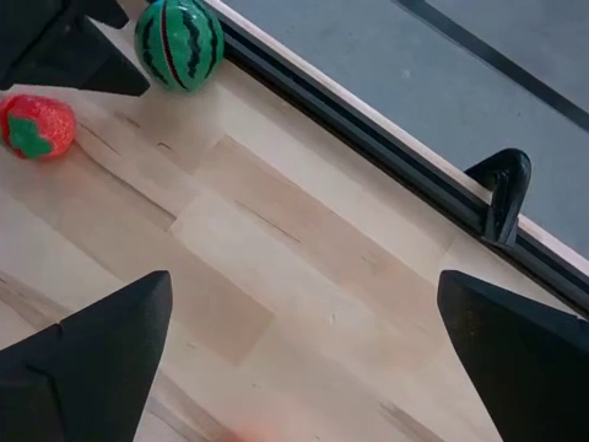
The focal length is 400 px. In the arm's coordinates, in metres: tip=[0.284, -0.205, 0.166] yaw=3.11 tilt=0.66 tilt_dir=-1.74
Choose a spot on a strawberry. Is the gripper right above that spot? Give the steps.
Strawberry: pixel (34, 127)
Where the gripper would land: (268, 318)
Gap right in the image ≈ -0.154 m
Gap up in the image ≈ 0.114 m
Image right, in the arm's axes = (cos(yaw), sin(yaw)) = (cos(3.11), sin(3.11)) = (-1.000, 0.032)
Image up, in the arm's axes = (-sin(yaw), cos(yaw)) = (-0.032, -1.000)
Move = gap right * image right + gap up * image up = -0.154 * (-1.000, 0.032) + 0.114 * (-0.032, -1.000) = (0.150, -0.119) m
New position = tip + move = (0.284, -0.205) + (0.150, -0.119) = (0.434, -0.324) m
Distance to move = sqrt(0.150^2 + (-0.119)^2) = 0.191 m
Lined up (within 0.02 m)? 0.191 >= 0.02, so no
